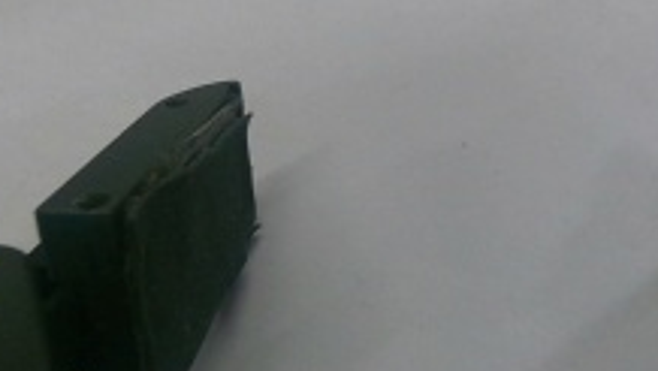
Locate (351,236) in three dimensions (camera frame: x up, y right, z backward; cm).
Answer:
(-0.8, 0.4, -10.6)

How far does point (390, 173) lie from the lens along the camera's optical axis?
111mm

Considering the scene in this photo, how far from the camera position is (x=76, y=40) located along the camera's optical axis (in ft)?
0.443

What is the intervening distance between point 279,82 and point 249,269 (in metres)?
0.036

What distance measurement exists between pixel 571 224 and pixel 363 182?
3.5 cm

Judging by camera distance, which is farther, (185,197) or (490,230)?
(490,230)

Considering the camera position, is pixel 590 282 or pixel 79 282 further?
pixel 590 282

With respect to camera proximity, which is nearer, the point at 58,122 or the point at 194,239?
the point at 194,239

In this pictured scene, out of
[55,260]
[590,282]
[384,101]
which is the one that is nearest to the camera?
[55,260]

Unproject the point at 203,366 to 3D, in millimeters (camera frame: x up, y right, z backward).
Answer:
(-25, -17, -99)

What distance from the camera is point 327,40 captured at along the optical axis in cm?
12.7

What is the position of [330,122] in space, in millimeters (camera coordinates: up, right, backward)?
(11, 1, -117)

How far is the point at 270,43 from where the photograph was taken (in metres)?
0.129

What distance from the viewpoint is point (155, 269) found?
2.76 inches

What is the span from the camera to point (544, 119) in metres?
0.112

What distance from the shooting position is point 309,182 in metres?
0.112

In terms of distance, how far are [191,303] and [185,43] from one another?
0.224 ft

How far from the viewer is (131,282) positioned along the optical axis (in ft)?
0.218

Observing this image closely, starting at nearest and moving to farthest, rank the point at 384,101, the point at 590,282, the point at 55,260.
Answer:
the point at 55,260
the point at 590,282
the point at 384,101

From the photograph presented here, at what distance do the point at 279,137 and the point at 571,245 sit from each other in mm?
53

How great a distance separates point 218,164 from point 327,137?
0.035 metres

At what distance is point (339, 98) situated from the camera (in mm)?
120

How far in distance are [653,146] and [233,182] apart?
7.0cm
